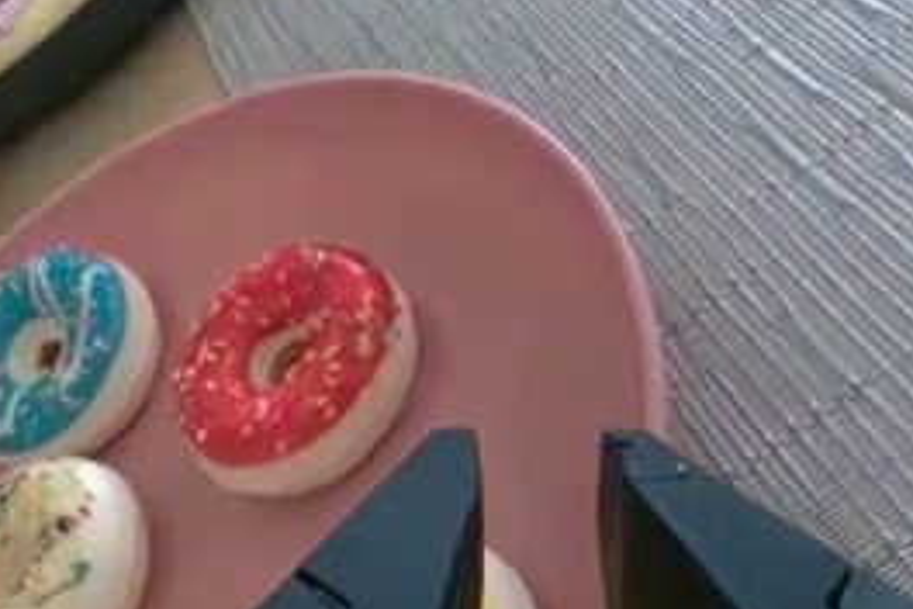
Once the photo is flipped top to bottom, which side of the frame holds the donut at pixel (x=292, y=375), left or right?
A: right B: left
B: left
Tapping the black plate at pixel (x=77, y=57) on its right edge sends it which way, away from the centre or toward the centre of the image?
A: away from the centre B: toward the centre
A: away from the centre
